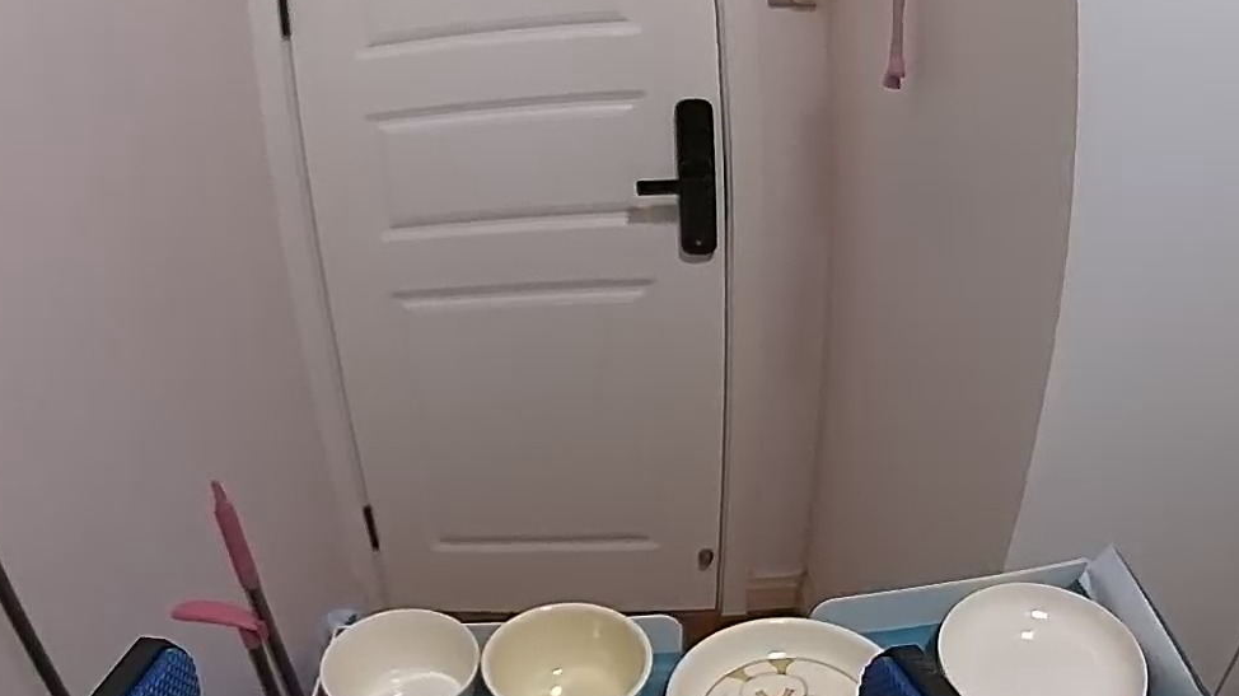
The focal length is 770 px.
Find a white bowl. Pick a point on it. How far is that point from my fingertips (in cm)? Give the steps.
Where the fingertips would meet: pixel (531, 656), depth ≈ 13.1 cm
White bowl: pixel (397, 681), depth ≈ 59.0 cm
Forward = object depth - fingertip depth = 59.0 - 13.1 = 45.9 cm
Right of the fingertips ≈ -10.7 cm
Down from the fingertips ≈ 14.5 cm
Straight-line distance = √(forward² + right² + down²) = √(45.9² + (-10.7)² + 14.5²) = 49.3 cm
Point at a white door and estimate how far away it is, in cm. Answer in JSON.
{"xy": [508, 154], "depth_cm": 132.0}
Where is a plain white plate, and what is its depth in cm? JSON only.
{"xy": [1041, 685], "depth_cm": 50.0}
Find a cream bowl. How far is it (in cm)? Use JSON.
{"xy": [566, 671], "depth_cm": 59.2}
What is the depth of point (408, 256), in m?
1.428
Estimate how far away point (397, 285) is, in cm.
146.1
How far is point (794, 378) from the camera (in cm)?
147.6
